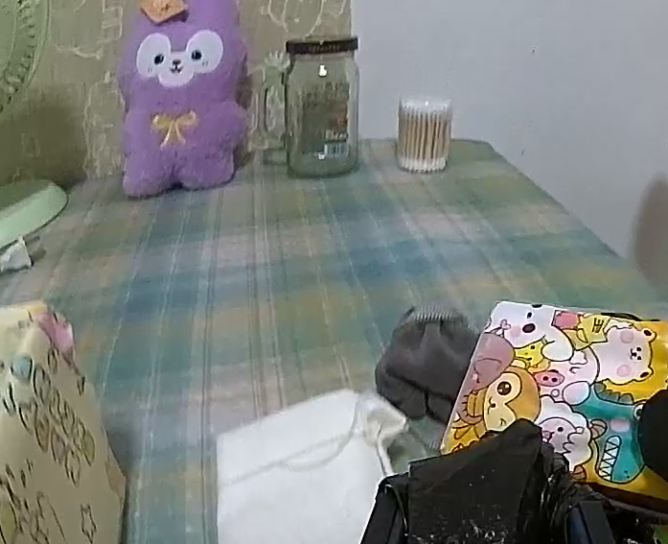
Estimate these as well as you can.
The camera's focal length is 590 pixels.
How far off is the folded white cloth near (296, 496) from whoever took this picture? Approximately 207 mm
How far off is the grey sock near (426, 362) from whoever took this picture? Approximately 263 mm
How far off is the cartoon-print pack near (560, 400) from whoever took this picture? Approximately 137 mm
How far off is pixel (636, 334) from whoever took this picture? Approximately 136 mm
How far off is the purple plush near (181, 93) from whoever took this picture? Approximately 563 mm
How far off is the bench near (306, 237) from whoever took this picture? Approximately 473 mm
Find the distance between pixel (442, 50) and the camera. Approximately 671 mm
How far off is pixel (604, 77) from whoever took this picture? Approximately 702 mm
